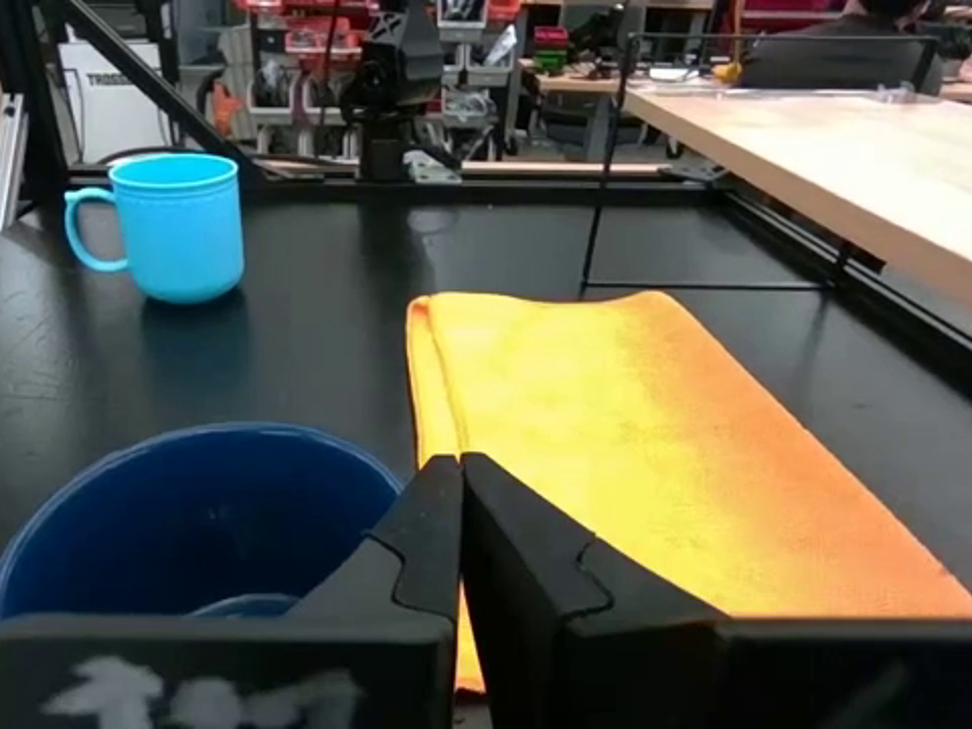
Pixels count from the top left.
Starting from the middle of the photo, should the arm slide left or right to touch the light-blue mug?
left
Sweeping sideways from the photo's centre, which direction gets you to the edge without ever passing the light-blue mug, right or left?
right
